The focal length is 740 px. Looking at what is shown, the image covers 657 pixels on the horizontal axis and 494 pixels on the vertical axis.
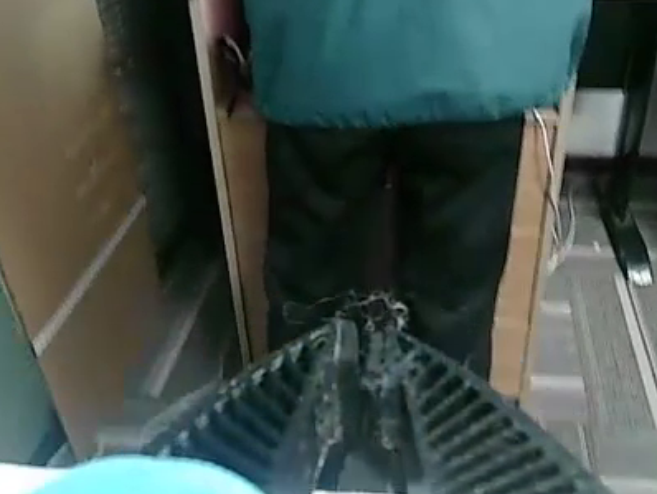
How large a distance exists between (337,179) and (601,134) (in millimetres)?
1422

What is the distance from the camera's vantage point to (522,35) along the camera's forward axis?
2.422ft

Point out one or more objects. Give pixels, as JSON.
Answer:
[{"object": "tall wooden panel", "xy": [9, 133]}]

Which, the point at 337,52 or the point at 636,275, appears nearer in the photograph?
the point at 337,52

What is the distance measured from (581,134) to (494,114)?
143.0cm

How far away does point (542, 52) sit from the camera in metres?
0.76

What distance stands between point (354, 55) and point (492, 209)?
264 mm

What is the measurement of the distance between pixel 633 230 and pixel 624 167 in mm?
169

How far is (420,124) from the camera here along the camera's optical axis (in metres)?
0.81

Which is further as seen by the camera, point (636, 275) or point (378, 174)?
point (636, 275)

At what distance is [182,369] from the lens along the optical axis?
1.59 metres

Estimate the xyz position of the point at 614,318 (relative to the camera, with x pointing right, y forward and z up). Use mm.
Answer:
(653, 1651, -163)

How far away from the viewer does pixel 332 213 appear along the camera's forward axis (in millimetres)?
927

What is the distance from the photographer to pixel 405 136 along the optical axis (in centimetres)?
84.6

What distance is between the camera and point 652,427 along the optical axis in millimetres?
1389

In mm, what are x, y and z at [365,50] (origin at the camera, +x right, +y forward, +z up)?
(37, 747, 198)

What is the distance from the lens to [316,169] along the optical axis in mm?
888

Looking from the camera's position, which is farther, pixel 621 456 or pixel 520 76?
pixel 621 456
